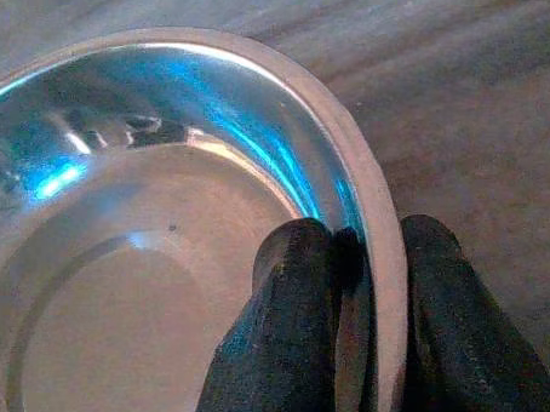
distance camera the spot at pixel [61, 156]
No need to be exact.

The distance between the lens and the spot at pixel [61, 156] is 169 mm.

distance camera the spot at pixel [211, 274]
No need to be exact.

The distance between the lens and the spot at pixel [211, 274] is 131 mm.

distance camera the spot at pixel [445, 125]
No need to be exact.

The distance between the lens and the spot at pixel [445, 125] is 114 mm.

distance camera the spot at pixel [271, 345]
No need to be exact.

The distance between the lens and the spot at pixel [271, 345] is 62 mm.

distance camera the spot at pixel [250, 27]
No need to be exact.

The distance between the lens and the spot at pixel [250, 27] is 156 mm.

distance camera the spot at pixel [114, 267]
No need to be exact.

The distance between the lens and the spot at pixel [114, 267] is 151 mm.

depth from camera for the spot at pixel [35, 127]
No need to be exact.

In this image, the depth of the spot at pixel [35, 127] is roughly 165 mm.

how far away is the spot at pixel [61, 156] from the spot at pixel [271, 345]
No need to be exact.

The estimated distance from the spot at pixel [61, 156] to the spot at pixel [271, 345] is 132 mm.

